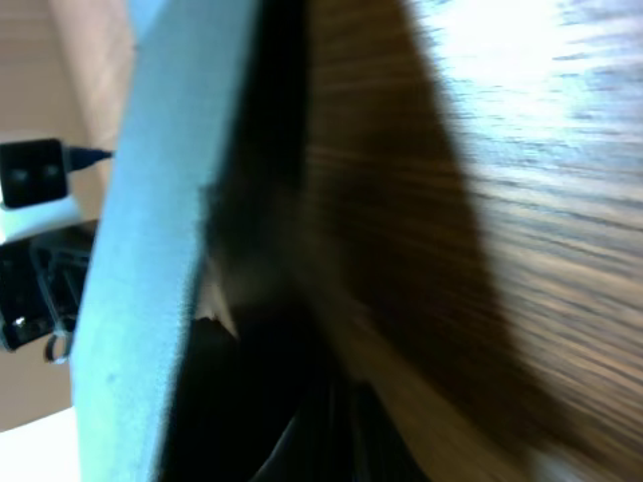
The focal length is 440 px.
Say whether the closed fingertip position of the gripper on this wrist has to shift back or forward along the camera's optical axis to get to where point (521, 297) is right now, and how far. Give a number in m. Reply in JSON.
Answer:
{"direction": "back", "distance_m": 0.022}

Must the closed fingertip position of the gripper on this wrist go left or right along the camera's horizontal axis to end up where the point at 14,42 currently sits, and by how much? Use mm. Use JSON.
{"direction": "left", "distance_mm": 487}

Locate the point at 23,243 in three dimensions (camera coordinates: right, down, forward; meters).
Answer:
(-0.176, 0.001, 0.264)

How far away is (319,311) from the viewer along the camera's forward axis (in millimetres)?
142

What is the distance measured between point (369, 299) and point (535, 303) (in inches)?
1.97

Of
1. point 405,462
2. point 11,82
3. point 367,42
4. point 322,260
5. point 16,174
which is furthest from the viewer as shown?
point 11,82

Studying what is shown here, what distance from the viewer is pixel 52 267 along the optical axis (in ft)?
0.873

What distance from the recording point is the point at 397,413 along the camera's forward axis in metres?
0.118

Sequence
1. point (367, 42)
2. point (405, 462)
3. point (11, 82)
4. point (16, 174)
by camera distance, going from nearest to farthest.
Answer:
point (405, 462)
point (367, 42)
point (16, 174)
point (11, 82)

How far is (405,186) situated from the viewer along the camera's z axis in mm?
90

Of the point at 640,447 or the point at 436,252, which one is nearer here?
the point at 640,447

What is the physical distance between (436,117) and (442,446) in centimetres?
7.8

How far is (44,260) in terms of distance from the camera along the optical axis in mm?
264

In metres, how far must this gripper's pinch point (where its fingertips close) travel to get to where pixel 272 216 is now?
0.077

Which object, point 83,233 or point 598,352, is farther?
point 83,233

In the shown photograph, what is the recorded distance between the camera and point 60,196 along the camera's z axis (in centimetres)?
28.6

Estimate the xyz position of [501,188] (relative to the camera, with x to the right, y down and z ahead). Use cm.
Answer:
(3.0, -0.9, 7.0)

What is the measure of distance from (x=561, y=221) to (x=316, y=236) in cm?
7.6

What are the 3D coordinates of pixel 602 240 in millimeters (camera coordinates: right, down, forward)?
(39, 0, 59)

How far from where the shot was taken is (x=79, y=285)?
27.0cm

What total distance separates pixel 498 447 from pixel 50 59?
0.866m

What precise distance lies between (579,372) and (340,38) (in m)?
0.081

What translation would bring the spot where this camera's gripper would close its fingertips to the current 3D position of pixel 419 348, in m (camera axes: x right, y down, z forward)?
(0.018, -0.009, 0.007)

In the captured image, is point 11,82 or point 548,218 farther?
point 11,82

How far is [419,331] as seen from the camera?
0.327 feet

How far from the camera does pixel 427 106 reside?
0.260ft

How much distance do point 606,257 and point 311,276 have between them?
0.093m
